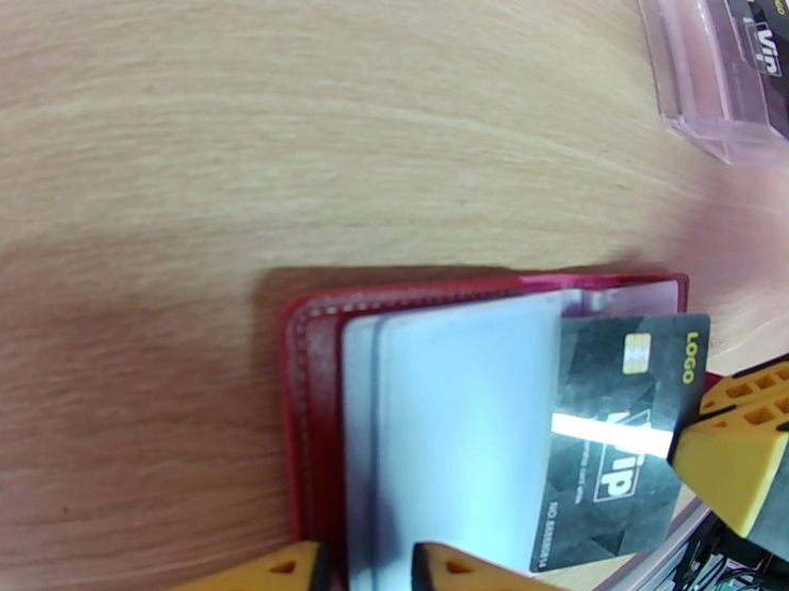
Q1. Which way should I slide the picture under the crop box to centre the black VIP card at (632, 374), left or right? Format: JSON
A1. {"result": "left"}

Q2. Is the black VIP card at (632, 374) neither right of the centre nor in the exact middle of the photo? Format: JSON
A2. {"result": "no"}

